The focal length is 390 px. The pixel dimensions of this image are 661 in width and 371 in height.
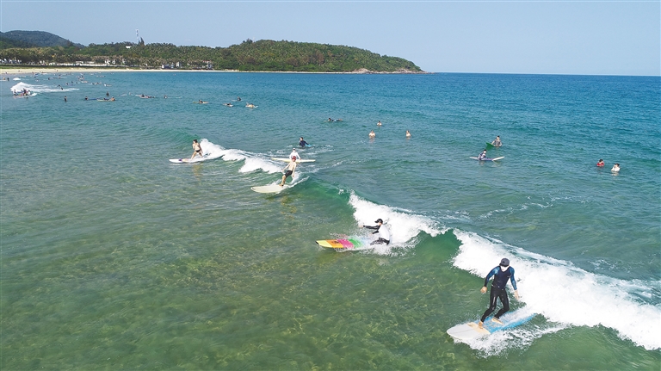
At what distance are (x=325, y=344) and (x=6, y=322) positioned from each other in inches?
366

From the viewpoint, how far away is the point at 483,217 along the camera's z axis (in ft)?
65.4

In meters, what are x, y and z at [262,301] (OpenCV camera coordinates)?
(-2.16, 3.72, 12.55)

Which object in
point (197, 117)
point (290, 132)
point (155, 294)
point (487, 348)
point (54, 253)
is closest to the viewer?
point (487, 348)

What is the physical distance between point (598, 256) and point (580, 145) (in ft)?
88.4

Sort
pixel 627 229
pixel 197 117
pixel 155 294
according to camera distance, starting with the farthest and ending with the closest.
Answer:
pixel 197 117 > pixel 627 229 > pixel 155 294

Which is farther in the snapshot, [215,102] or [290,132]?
[215,102]

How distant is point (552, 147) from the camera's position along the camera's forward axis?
37.1m

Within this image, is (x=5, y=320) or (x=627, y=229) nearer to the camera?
(x=5, y=320)

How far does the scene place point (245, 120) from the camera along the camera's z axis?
5303cm

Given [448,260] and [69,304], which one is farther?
[448,260]

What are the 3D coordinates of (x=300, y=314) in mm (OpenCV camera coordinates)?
(-910, 3956, 12008)

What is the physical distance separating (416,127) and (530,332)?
3890cm

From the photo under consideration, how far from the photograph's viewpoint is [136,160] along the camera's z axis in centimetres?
2927

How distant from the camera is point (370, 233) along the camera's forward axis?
59.2ft

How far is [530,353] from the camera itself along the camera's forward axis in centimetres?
1074

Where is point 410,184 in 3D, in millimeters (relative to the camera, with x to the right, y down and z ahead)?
(5250, -56, 25562)

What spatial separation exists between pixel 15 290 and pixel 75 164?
16.9 metres

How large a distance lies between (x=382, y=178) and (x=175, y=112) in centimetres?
4318

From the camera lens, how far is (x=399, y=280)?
46.6 ft

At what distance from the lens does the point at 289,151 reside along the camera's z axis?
1366 inches

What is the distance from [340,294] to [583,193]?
60.8ft

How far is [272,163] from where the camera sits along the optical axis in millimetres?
30000
